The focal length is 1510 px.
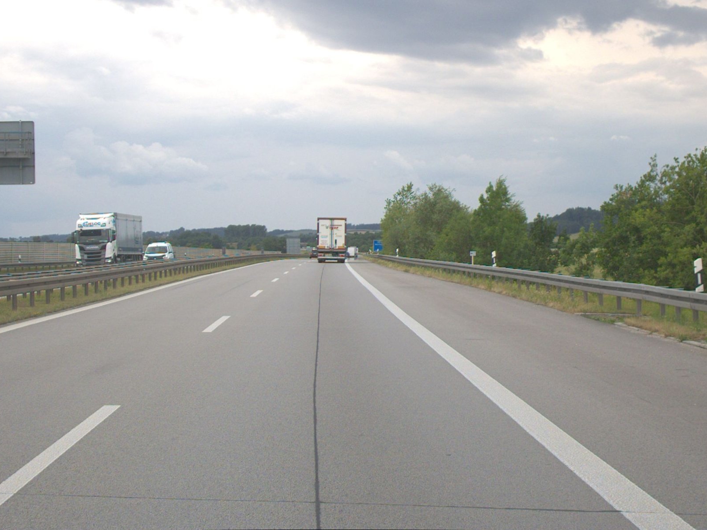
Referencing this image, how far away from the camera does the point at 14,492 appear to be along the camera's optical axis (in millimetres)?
8986

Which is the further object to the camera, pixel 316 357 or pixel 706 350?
pixel 706 350

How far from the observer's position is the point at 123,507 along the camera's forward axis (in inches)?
336

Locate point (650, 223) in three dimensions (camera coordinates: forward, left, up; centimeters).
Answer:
(4318, -845, 117)

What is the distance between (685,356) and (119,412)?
10.1m

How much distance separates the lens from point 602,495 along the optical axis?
9.14m

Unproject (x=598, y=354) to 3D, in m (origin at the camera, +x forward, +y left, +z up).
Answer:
(21.12, -3.40, -1.24)

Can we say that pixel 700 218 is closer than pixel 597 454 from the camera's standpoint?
No

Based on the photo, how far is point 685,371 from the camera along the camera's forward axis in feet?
60.2

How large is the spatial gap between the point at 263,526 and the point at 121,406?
19.5 feet

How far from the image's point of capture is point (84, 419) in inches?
499

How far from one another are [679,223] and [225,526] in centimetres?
3550

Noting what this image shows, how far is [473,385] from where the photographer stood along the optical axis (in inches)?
642

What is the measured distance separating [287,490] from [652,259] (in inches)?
1345

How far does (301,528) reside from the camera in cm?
809

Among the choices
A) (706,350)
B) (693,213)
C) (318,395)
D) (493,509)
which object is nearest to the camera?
(493,509)

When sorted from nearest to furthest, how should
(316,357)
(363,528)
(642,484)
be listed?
(363,528) → (642,484) → (316,357)

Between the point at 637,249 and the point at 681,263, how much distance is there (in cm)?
181

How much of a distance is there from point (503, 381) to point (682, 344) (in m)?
7.25

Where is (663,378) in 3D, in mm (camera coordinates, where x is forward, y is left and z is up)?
(17497, -3566, -1293)

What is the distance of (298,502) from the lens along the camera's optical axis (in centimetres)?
884

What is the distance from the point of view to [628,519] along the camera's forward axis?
848 cm

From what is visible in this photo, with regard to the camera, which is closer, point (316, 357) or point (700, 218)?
point (316, 357)
